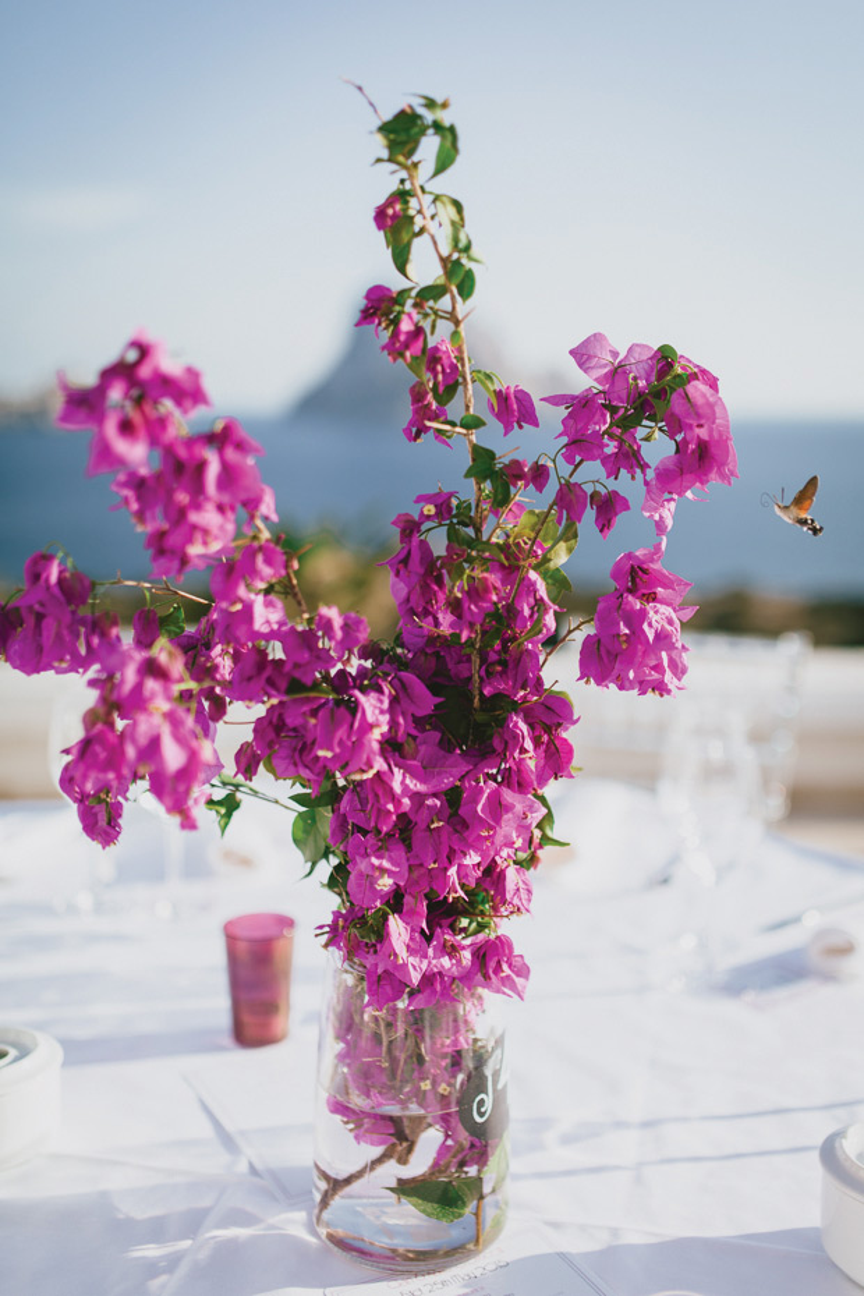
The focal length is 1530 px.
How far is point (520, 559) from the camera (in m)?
0.754
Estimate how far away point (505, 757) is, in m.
0.746
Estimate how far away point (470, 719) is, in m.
0.775
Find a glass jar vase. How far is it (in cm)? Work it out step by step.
Location: (410, 1126)
Edge pixels: (404, 995), (418, 1271)
Apparent size = sqrt((418 - 404)^2 + (1271 - 995)^2) = 276 px
Real size ≈ 14.8 cm
Distance from the camera = focal length * real size / apparent size = 1530 * 14.8 / 276 = 82.0 cm
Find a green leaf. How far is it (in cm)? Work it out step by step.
Location: (441, 1196)
Edge pixels: (388, 1190), (477, 1197)
Apparent size = sqrt((477 - 388)^2 + (1197 - 1190)^2) = 89 px
Real size ≈ 4.8 cm
Distance from the camera = focal length * real size / apparent size = 1530 * 4.8 / 89 = 82.5 cm
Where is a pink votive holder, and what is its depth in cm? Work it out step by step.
Location: (259, 976)
Edge pixels: (258, 1047), (259, 914)
Apparent size = sqrt((259 - 258)^2 + (1047 - 914)^2) = 133 px
Real size ≈ 9.6 cm
Distance from the camera = focal length * real size / apparent size = 1530 * 9.6 / 133 = 110.4 cm
